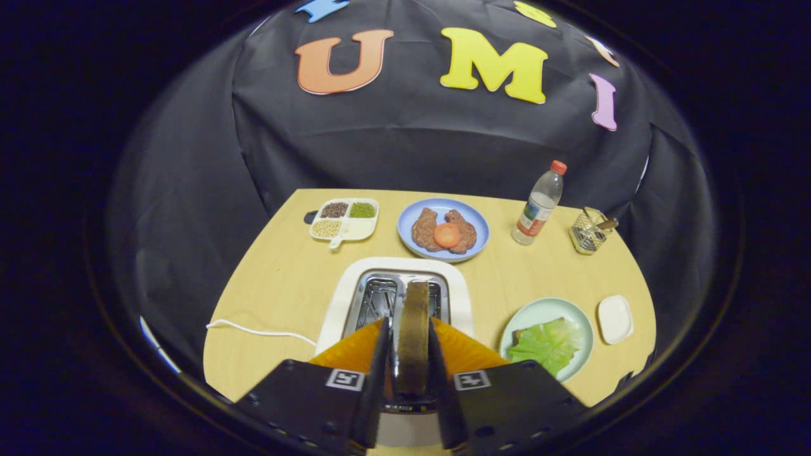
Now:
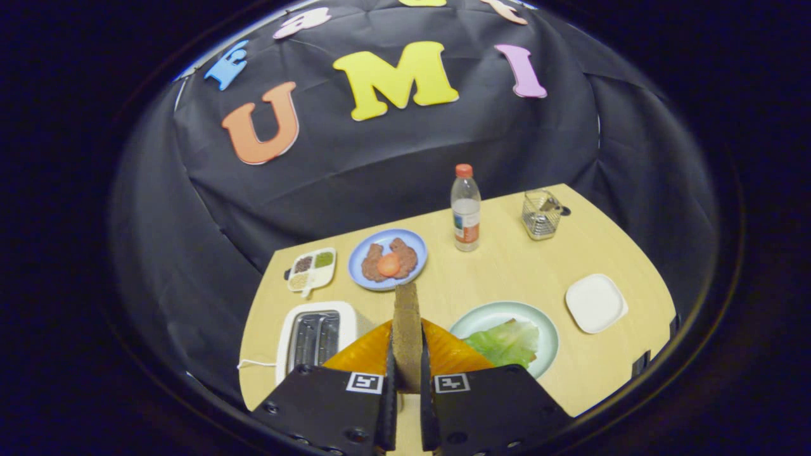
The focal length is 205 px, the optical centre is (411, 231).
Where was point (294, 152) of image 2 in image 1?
[363, 93]
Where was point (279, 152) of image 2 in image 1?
[346, 89]
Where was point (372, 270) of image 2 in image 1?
[427, 236]
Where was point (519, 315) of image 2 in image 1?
[567, 315]
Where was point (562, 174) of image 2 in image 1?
[598, 203]
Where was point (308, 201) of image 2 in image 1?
[358, 148]
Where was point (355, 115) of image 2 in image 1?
[443, 80]
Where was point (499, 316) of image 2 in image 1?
[553, 312]
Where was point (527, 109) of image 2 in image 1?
[595, 135]
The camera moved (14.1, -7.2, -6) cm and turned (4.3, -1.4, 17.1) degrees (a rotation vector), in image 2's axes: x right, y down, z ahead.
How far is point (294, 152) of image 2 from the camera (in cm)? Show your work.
In image 1: (363, 93)
Lens distortion: too large to triangulate
Depth by eye ~ 55.1 cm
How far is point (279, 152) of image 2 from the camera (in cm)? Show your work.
In image 1: (346, 89)
Lens distortion: too large to triangulate
Depth by eye ~ 53.4 cm
